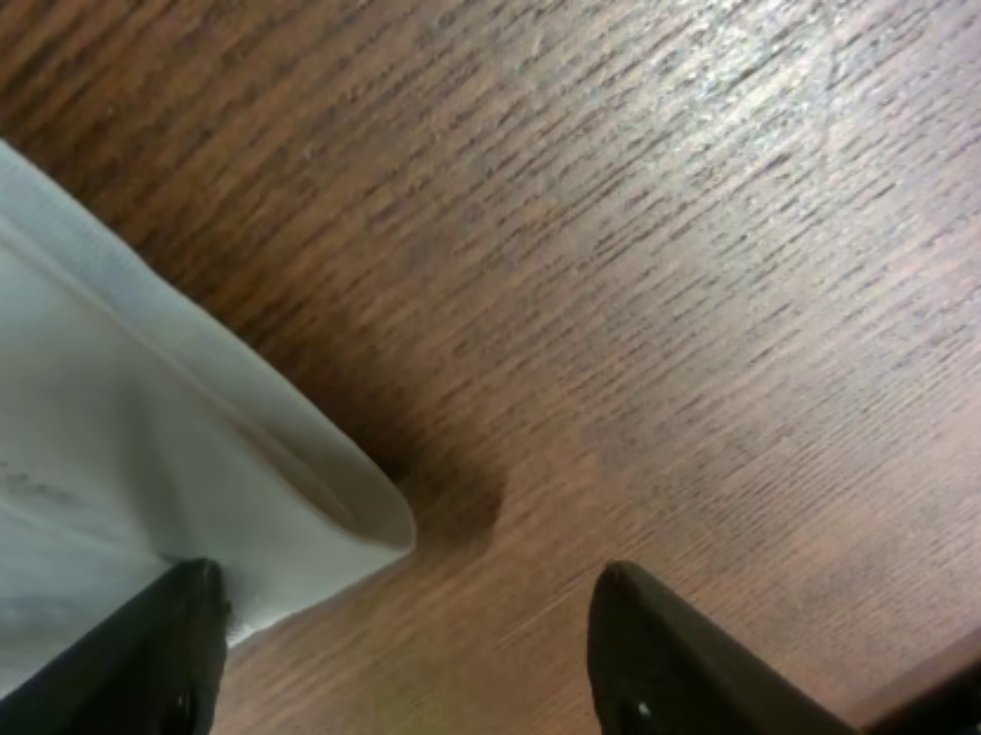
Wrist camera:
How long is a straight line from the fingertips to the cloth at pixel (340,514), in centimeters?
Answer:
approx 1.3 centimeters
